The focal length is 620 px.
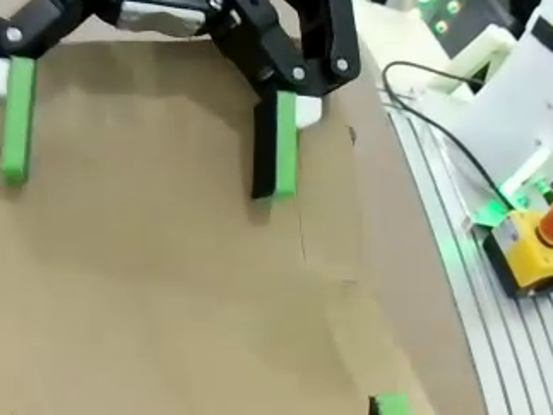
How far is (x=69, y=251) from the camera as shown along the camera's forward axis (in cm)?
18.6

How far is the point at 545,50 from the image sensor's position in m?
0.617

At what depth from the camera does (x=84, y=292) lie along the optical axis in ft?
0.590

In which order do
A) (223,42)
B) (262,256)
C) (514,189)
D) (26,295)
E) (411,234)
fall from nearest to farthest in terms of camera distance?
(26,295), (262,256), (223,42), (411,234), (514,189)

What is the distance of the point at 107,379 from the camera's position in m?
0.166

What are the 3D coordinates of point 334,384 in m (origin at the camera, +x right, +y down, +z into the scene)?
(0.020, 0.057, 0.196)

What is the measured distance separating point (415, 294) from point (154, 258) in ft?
0.667

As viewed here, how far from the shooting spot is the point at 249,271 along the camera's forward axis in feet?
0.688

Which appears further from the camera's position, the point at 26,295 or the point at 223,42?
the point at 223,42

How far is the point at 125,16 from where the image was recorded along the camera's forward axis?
0.214 meters

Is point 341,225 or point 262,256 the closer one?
point 262,256

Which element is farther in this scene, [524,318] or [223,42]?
[524,318]

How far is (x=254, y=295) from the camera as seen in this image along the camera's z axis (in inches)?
8.07

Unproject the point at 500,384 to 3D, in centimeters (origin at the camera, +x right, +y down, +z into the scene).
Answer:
(20.9, 15.8, 53.1)

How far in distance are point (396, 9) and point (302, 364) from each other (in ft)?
3.668

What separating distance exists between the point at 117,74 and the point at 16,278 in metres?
0.101

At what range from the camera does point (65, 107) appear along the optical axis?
0.221 metres

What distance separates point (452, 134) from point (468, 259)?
0.636ft

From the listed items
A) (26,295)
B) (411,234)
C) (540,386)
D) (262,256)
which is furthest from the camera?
(540,386)

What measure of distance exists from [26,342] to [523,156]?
0.632 metres

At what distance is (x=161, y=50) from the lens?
0.257 metres

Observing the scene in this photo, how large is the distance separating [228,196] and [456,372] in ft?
0.605

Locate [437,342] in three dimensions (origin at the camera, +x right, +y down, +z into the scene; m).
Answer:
(0.092, 0.074, 0.339)
